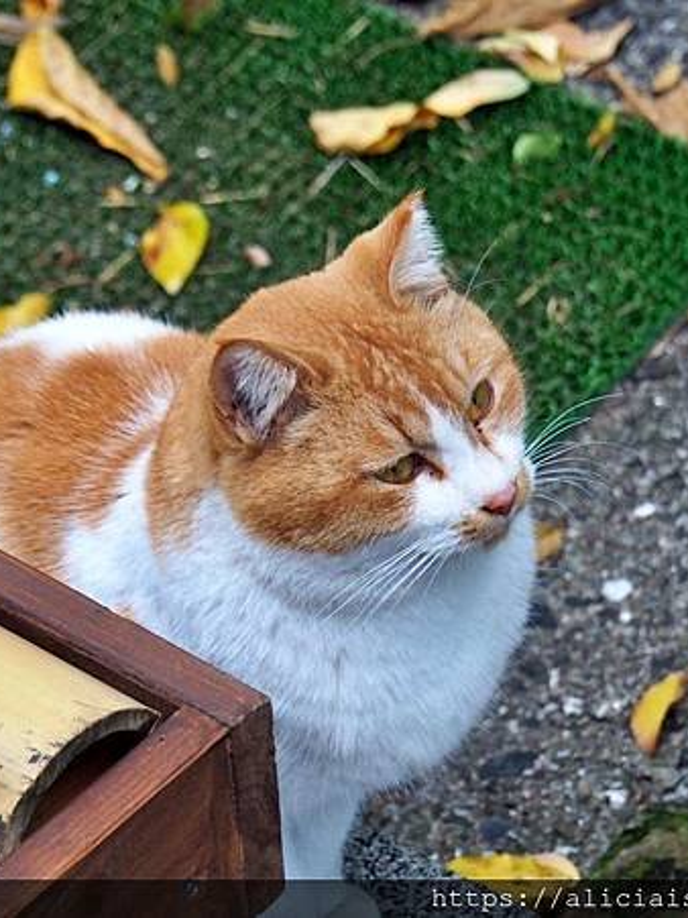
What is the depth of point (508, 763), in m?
2.779
